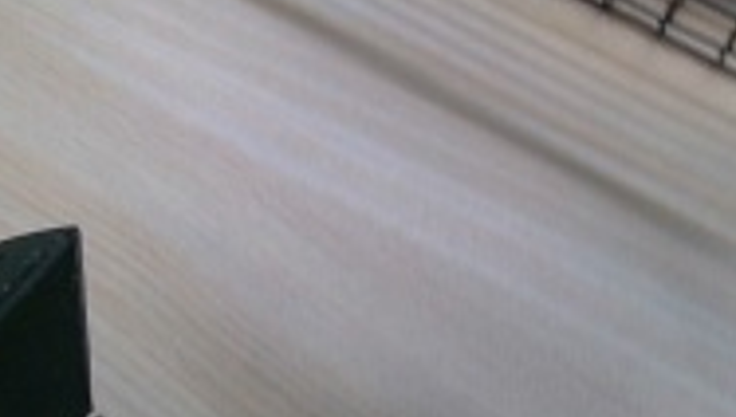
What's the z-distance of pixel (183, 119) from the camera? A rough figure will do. It's 7 inches away.
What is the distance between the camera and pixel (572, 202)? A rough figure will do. Pixel (572, 202) sits about 6 inches away.
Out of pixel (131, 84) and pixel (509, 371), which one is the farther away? I'd go with pixel (131, 84).
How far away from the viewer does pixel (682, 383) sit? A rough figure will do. It's about 6 inches away.
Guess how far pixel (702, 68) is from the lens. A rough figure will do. Close to 7 inches.
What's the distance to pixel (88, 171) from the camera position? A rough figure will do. Approximately 7 inches.
